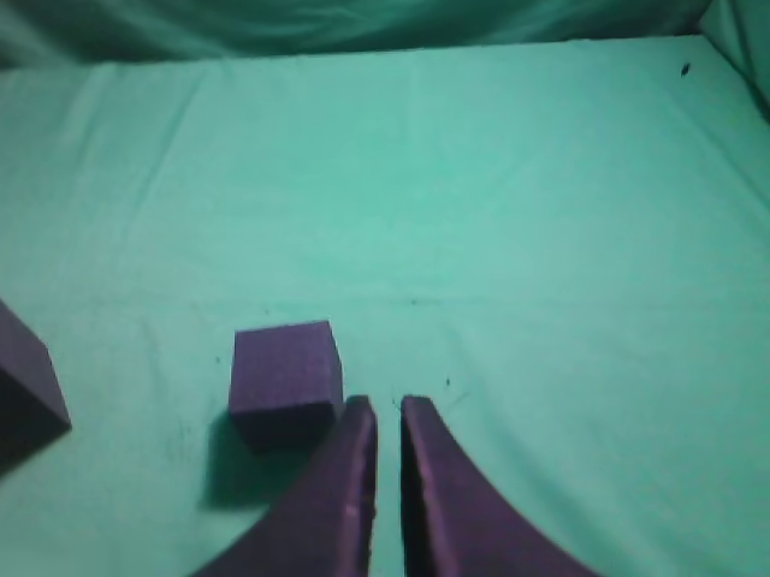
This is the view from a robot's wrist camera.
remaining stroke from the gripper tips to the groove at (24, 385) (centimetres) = 17.5
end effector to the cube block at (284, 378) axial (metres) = 0.170
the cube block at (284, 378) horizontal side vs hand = left
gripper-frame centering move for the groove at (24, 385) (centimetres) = 19.2 left and 12.0 down
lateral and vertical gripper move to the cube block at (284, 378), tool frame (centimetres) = 5.0 left and 11.5 down
